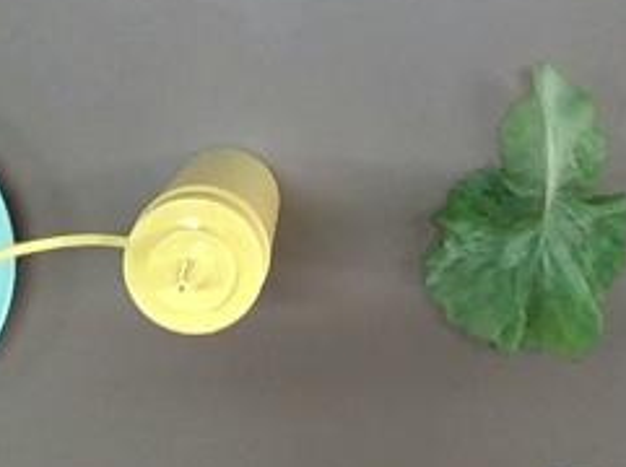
With x growing to the right, is centre_x minus the green lettuce leaf's x less than zero? Return JSON. -> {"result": "yes"}
If the green lettuce leaf slid sideways at a constant speed, which way, right or left, would get it out of the photo later? Return JSON. -> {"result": "left"}
